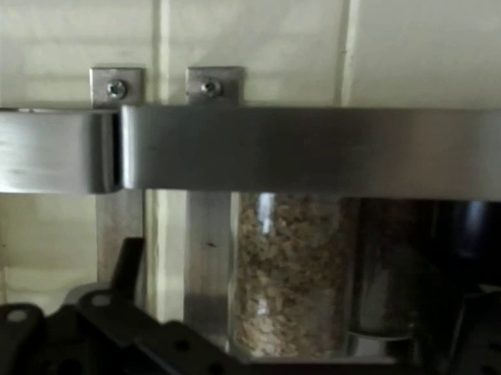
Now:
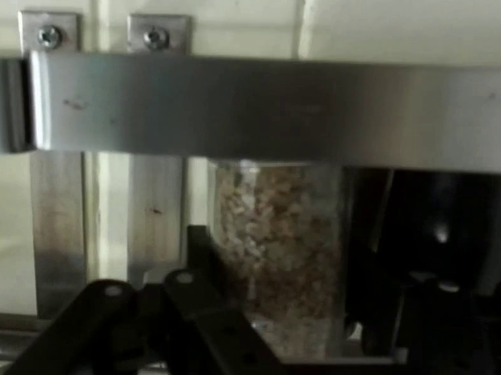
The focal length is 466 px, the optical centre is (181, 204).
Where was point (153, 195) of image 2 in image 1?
[208, 229]
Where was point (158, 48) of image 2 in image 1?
[213, 97]
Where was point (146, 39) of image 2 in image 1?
[203, 89]
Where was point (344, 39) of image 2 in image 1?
[383, 83]
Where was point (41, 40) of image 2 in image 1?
[109, 92]
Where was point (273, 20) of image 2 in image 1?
[316, 68]
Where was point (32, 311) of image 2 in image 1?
hidden
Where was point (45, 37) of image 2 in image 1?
[113, 90]
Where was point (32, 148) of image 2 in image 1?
[119, 188]
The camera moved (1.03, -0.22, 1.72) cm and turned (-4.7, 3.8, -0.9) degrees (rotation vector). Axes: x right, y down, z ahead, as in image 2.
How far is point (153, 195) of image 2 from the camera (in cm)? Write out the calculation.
In image 1: (208, 229)
Lens distortion: small
With the camera's turn undone = (208, 229) rotated by (4.7, -3.8, 0.9) degrees = (177, 191)
Parallax in x = 177 - 153 = 24 px
Pixels from centre = 177 - 181 = -4 px
Depth = (focal length * move right - pixels from centre * move ahead) / parallax = (466 * 1.03 - (-4) * 1.72) / 24 = (479.98 - (-6.88)) / 24 = 486.86 / 24 = 20.3 cm
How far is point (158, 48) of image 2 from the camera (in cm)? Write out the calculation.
In image 1: (213, 97)
Lens distortion: small
With the camera's turn undone = (213, 97) rotated by (4.7, -3.8, 0.9) degrees = (184, 56)
Parallax in x = 184 - 158 = 26 px
Pixels from centre = 184 - 181 = 3 px
Depth = (focal length * move right - pixels from centre * move ahead) / parallax = (466 * 1.03 - 3 * 1.72) / 26 = (479.98 - 5.16) / 26 = 474.82 / 26 = 18.3 cm
